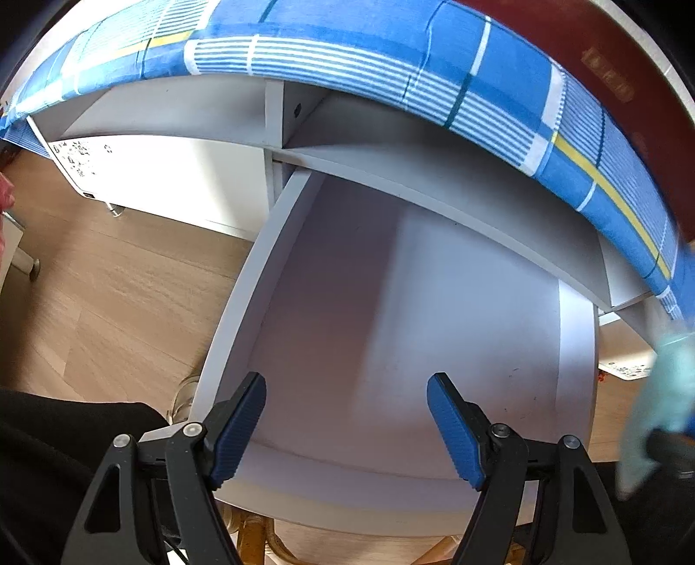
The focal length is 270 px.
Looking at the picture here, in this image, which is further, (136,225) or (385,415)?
(136,225)

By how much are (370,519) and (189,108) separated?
41.7cm

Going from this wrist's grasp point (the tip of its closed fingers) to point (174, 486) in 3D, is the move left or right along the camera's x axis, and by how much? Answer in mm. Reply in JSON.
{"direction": "left", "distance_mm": 39}

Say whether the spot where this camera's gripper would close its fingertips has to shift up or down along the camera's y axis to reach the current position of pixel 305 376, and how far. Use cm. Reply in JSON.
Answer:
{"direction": "down", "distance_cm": 4.0}

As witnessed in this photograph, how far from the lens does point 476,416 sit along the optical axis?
7.6 cm

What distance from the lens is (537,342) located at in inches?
11.84

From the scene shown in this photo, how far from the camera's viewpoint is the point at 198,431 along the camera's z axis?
6.4cm

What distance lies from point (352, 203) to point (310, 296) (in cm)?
13.4

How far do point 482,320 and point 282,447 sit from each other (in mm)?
267

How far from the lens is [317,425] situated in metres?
0.241

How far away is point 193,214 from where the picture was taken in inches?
12.89

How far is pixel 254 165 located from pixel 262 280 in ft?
0.375

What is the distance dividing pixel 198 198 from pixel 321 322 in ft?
0.726

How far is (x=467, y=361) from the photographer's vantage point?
27.9 cm

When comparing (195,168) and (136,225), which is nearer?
(195,168)

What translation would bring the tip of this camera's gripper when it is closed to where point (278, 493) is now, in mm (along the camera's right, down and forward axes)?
(-42, 88, 4)

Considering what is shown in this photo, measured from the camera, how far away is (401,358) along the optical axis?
273 millimetres

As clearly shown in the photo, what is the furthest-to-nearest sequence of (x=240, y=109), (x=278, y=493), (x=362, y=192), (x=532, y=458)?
(x=362, y=192) → (x=240, y=109) → (x=278, y=493) → (x=532, y=458)

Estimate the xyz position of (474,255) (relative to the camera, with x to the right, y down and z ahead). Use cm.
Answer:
(17.5, -6.0, 32.9)

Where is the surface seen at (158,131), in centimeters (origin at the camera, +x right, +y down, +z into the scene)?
(-19.8, -17.9, 19.1)

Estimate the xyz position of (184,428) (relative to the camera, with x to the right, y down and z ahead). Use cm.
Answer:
(-4.9, 3.9, 6.4)

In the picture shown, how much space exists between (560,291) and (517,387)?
0.633 feet

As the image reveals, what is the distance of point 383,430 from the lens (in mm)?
248

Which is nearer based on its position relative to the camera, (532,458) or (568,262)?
(532,458)

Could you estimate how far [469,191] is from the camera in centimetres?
23.5

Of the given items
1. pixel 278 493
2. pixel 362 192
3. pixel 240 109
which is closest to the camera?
pixel 278 493

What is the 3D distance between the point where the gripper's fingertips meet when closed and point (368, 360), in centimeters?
14.2
